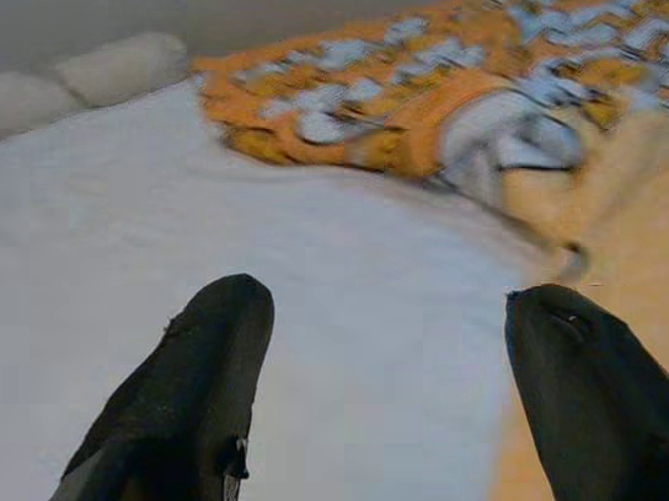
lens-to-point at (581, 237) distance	0.348 meters
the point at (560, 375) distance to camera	0.077 meters
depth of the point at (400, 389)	0.333 meters
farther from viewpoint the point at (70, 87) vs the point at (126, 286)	the point at (70, 87)
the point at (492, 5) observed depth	1.105 meters
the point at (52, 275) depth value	0.563 meters
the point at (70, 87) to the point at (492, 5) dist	0.945 meters
